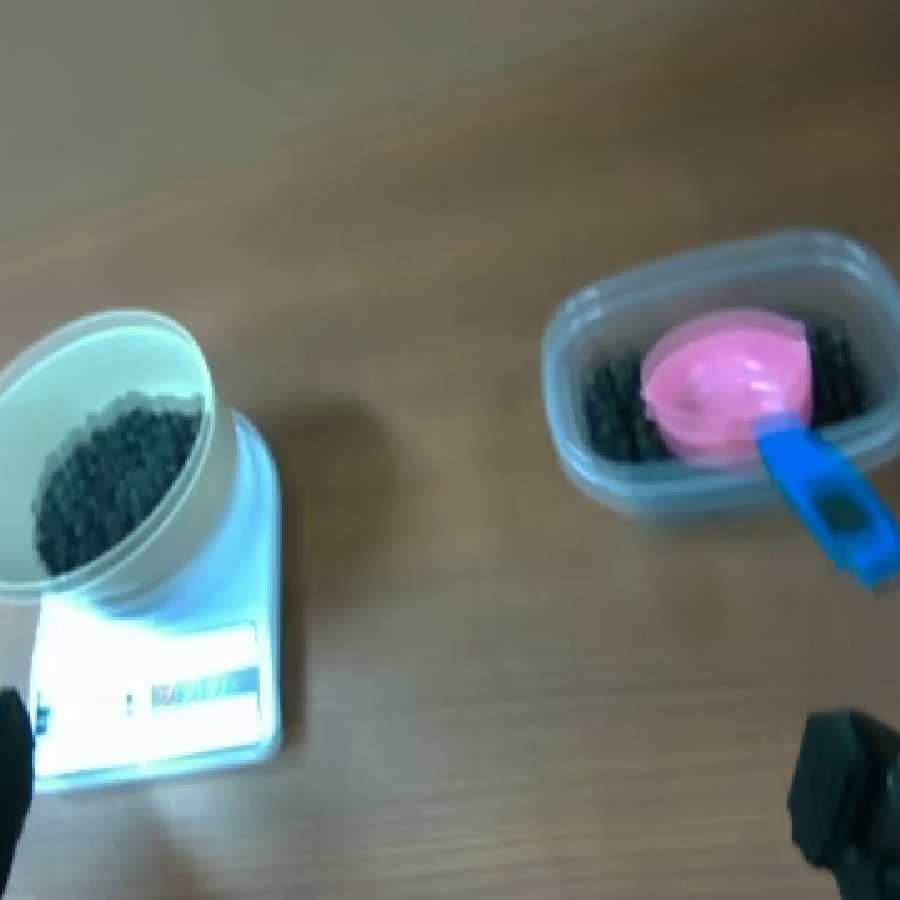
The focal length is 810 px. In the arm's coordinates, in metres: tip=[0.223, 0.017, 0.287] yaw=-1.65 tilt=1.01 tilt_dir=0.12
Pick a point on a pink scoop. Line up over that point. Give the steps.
Pink scoop: at (726, 371)
Where the gripper would land: (635, 887)
Offset right in the picture ≈ 0.073 m
Offset up in the picture ≈ 0.214 m
Picture right, in the arm's axes = (cos(yaw), sin(yaw)) = (cos(-1.65), sin(-1.65)) = (-0.079, -0.997)
Picture up, in the arm's axes = (-sin(yaw), cos(yaw)) = (0.997, -0.079)
Move = offset right × picture right + offset up × picture up = 0.073 × (-0.079, -0.997) + 0.214 × (0.997, -0.079) = (0.208, -0.090) m
Goal = tip + move = (0.223, 0.017) + (0.208, -0.090) = (0.431, -0.073) m
Length of the move = √(0.208² + (-0.090)²) = 0.227 m
Already lined up (within 0.02 m)? 0.227 ≥ 0.02, so no
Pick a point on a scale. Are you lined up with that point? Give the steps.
Scale: at (153, 678)
Where the gripper would land: (635, 887)
Offset right in the picture ≈ -0.242 m
Offset up in the picture ≈ 0.101 m
Picture right, in the arm's axes = (cos(yaw), sin(yaw)) = (cos(-1.65), sin(-1.65)) = (-0.079, -0.997)
Picture up, in the arm's axes = (-sin(yaw), cos(yaw)) = (0.997, -0.079)
Move = offset right × picture right + offset up × picture up = -0.242 × (-0.079, -0.997) + 0.101 × (0.997, -0.079) = (0.120, 0.233) m
Goal = tip + move = (0.223, 0.017) + (0.120, 0.233) = (0.343, 0.250) m
Length of the move = √(0.120² + 0.233²) = 0.262 m
Lined up (within 0.02 m)? 0.262 ≥ 0.02, so no
